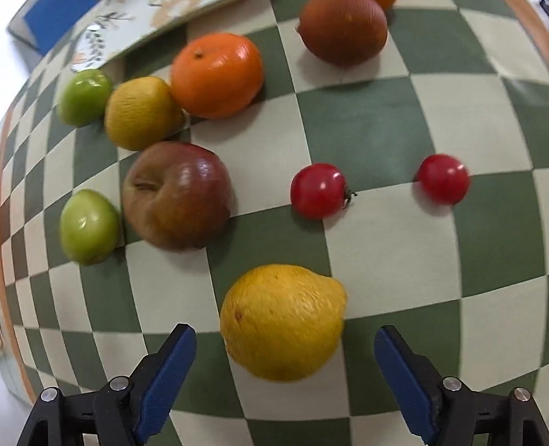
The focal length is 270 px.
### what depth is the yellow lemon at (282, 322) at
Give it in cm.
11.1 cm

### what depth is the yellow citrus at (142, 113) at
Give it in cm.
15.7 cm

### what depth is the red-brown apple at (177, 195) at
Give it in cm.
13.2 cm

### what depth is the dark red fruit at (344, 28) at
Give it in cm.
12.0 cm

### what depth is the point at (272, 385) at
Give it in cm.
15.2 cm

